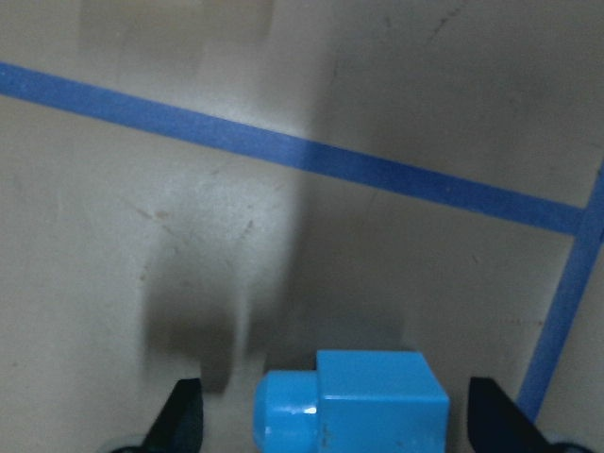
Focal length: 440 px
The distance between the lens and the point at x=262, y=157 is 0.144 metres.
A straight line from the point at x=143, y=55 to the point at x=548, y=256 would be 0.151 metres long.
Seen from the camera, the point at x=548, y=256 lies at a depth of 0.152 metres.
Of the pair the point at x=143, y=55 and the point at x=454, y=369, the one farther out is the point at x=454, y=369.
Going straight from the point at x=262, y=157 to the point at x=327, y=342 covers 0.069 metres.
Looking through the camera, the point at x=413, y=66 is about 0.140 metres away.
